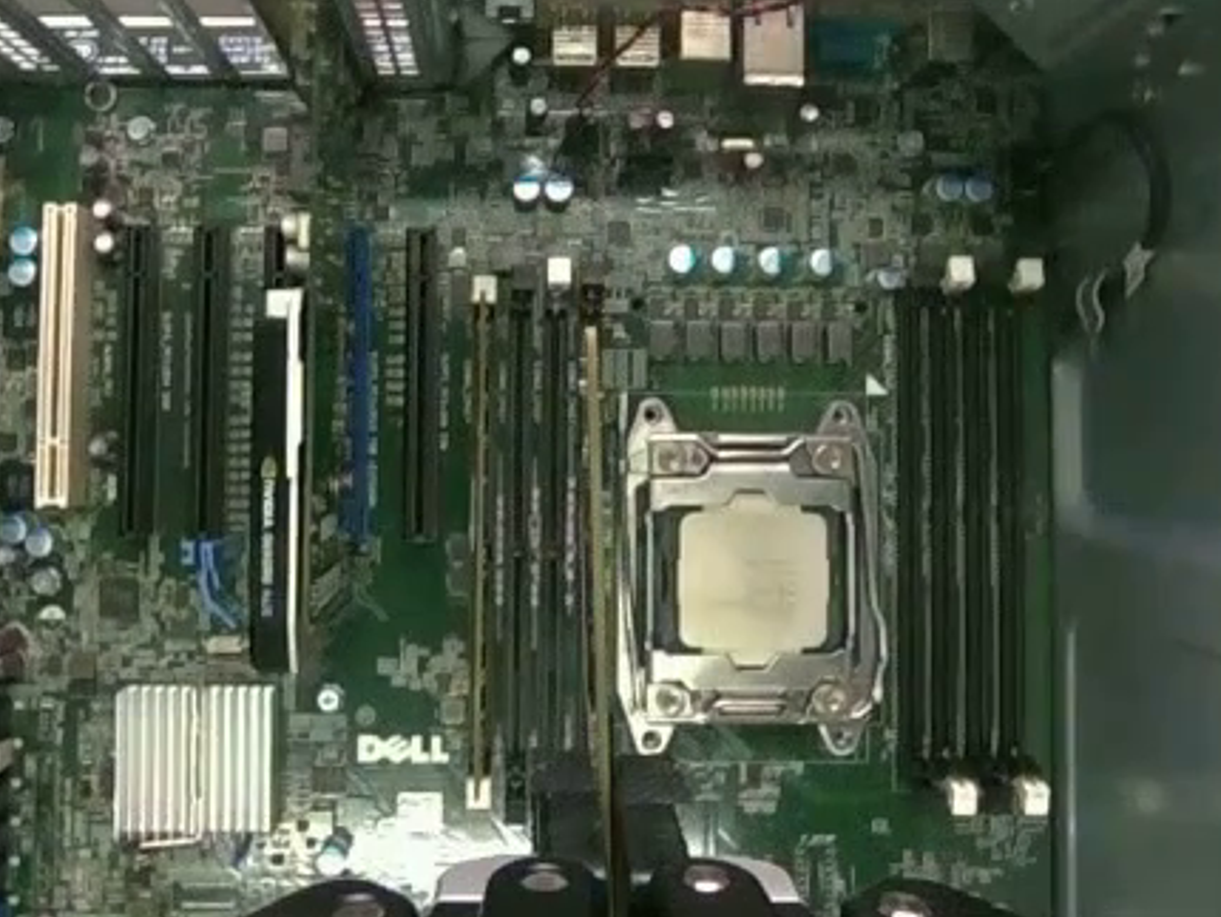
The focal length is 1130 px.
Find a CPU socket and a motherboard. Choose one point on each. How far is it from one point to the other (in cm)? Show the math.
CPU socket: at (748, 572), depth ≈ 32.2 cm
Motherboard: at (489, 458), depth ≈ 32.7 cm
Difference across the image ≈ 8.1 cm
Depth difference = 32.7 − 32.2 = 0.5 cm
Straight-line distance = √(difference across the image² + depth difference²) = √(8.1² + 0.5²) = 8.1 cm
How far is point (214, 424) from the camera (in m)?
0.324
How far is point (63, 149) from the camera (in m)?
0.330
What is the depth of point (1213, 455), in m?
0.264
